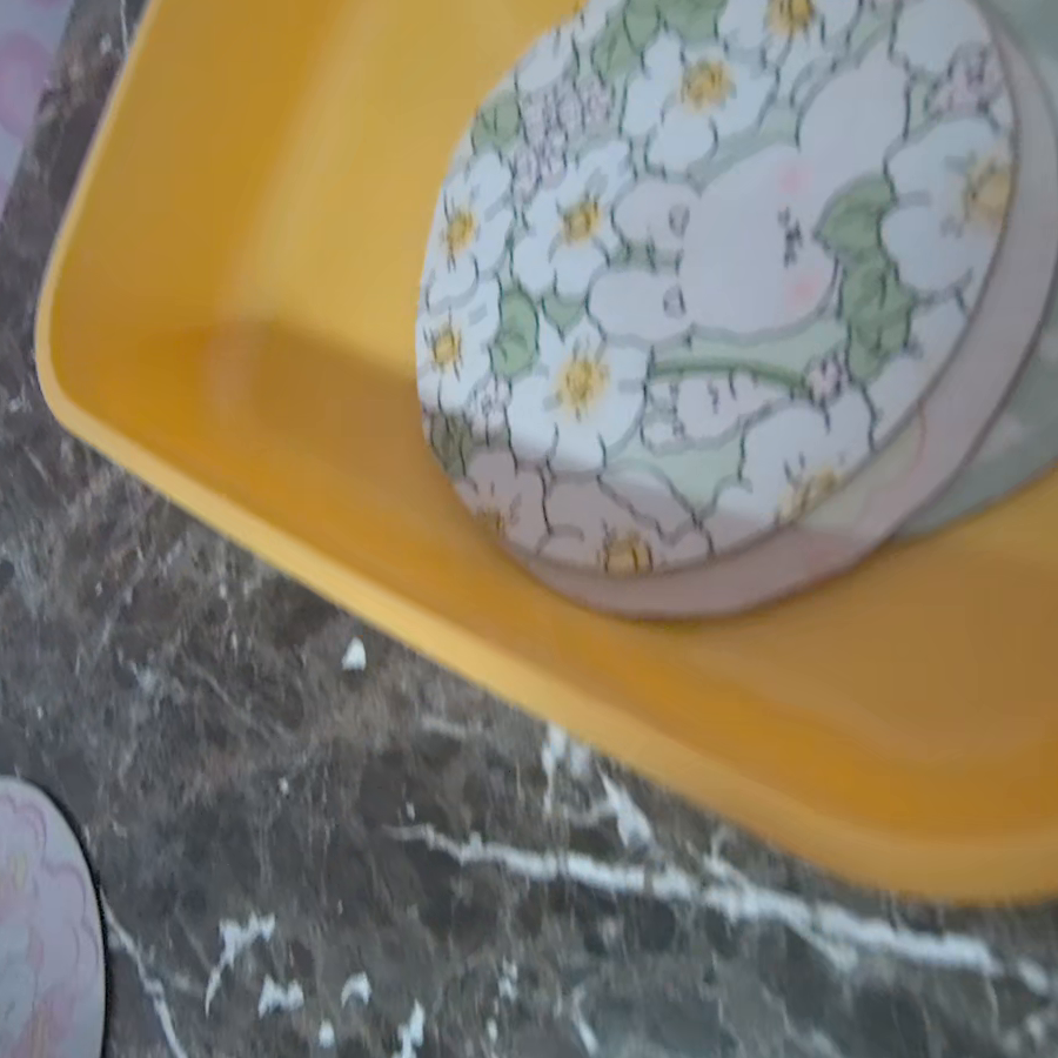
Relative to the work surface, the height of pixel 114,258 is 6 centimetres.
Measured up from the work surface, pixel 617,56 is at 2 centimetres.
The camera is 21 centimetres above the work surface.
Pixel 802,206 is 2 centimetres above the work surface.
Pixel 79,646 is 0 centimetres above the work surface.
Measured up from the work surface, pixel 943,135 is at 2 centimetres.
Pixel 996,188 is 2 centimetres above the work surface.
